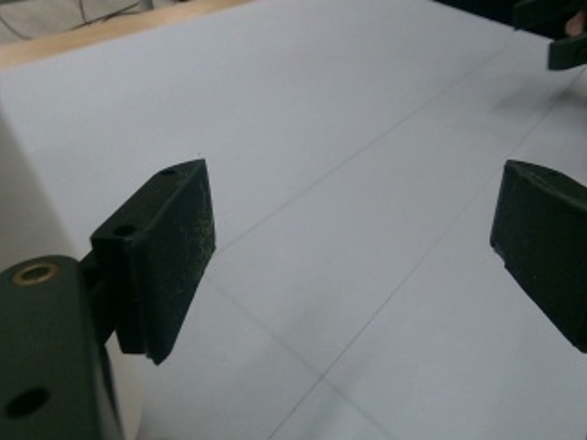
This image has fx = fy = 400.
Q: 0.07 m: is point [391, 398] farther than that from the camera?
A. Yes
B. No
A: A
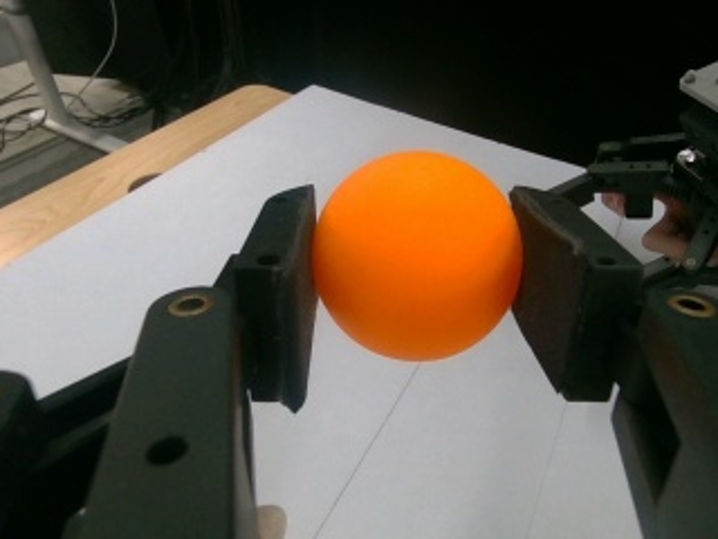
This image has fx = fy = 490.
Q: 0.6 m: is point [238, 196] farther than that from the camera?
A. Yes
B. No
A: B
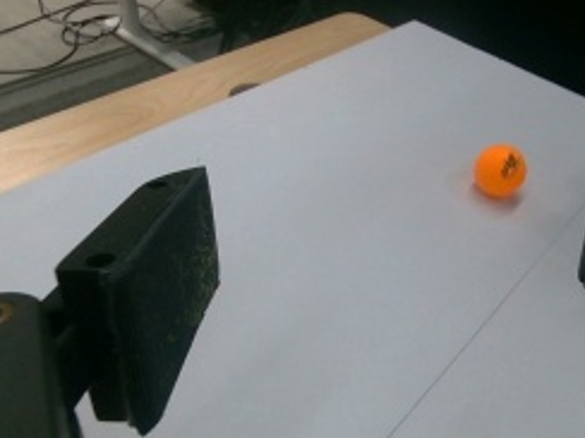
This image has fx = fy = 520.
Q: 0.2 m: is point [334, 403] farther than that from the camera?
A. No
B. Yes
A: B
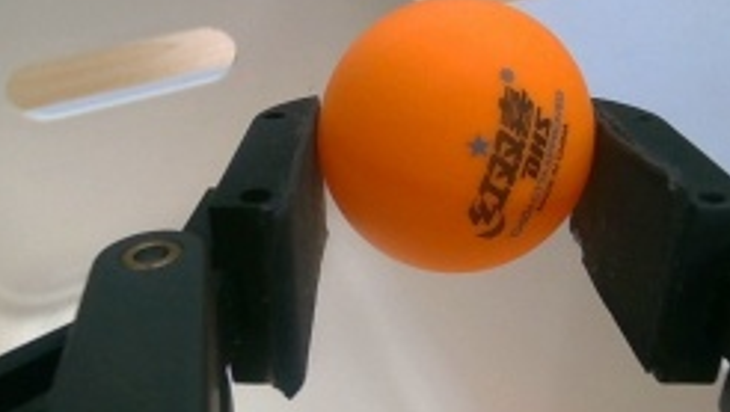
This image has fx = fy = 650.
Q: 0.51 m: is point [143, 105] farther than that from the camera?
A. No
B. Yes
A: A
